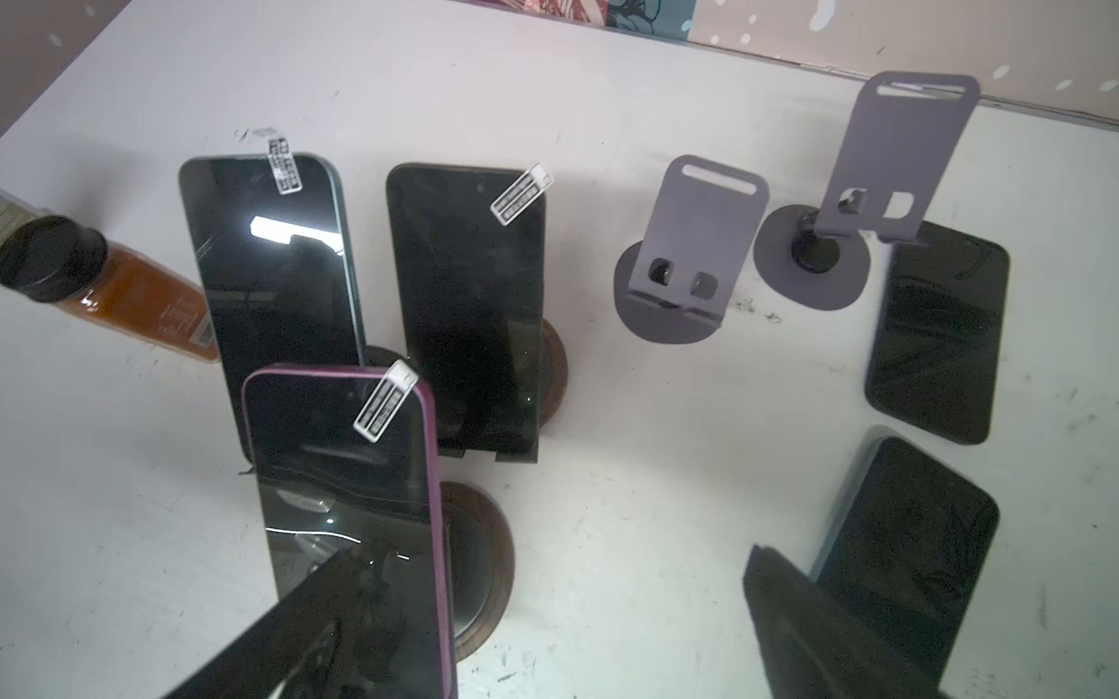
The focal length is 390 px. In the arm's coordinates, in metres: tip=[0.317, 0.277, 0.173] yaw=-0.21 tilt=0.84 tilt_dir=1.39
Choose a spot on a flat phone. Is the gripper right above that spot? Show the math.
Flat phone: at (939, 332)
Where the gripper would land: (564, 531)
Gap right in the picture ≈ 0.261 m
Gap up in the picture ≈ 0.115 m
Picture right, in the arm's axes = (cos(yaw), sin(yaw)) = (cos(-0.21), sin(-0.21)) = (0.978, -0.208)
Picture up, in the arm's axes = (-sin(yaw), cos(yaw)) = (0.208, 0.978)
Move = gap right × picture right + gap up × picture up = 0.261 × (0.978, -0.208) + 0.115 × (0.208, 0.978) = (0.279, 0.058) m
Target = tip + move = (0.317, 0.277) + (0.279, 0.058) = (0.596, 0.335) m
Length of the move = √(0.279² + 0.058²) = 0.285 m
Lined up (within 0.02 m)? 0.285 ≥ 0.02, so no
